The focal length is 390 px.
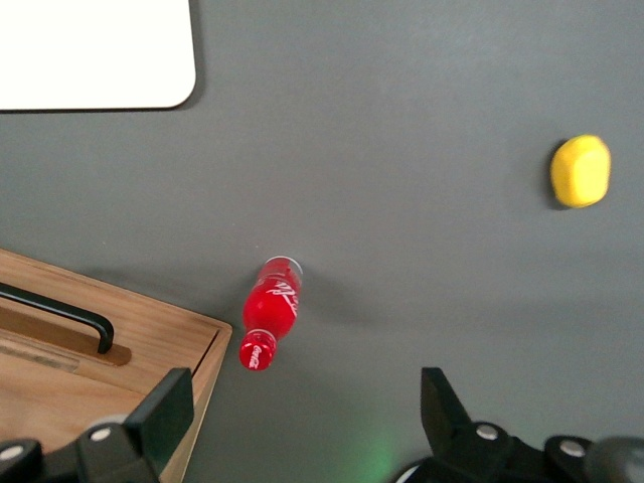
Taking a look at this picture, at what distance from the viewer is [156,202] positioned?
1.514 ft

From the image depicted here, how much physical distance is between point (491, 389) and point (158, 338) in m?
0.449

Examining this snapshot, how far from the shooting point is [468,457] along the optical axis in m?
0.085

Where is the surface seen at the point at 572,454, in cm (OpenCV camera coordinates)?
(5.5, 4.8, 8.6)

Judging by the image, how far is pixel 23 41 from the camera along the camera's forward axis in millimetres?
408

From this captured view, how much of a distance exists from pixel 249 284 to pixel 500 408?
1.320 feet

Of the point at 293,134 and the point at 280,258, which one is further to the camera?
the point at 280,258

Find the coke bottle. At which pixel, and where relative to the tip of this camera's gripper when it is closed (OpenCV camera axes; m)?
[270,325], offset (-0.042, 0.023, 0.201)

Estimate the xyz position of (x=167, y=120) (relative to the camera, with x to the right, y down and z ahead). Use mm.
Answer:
(-180, -138, 435)

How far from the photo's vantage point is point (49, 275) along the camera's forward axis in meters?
0.455

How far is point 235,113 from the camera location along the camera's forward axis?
435 mm

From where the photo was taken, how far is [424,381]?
130mm

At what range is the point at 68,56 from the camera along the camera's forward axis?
0.413 m

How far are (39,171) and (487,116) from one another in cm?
52.3

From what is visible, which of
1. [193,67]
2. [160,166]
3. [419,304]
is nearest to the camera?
[193,67]

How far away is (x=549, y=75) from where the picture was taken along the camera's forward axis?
43.2 cm

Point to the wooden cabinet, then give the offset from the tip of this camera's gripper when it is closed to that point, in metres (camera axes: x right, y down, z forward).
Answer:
(92, 372), offset (-0.197, 0.062, 0.183)

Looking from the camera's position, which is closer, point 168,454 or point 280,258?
point 168,454

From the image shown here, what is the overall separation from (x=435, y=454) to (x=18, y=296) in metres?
0.391
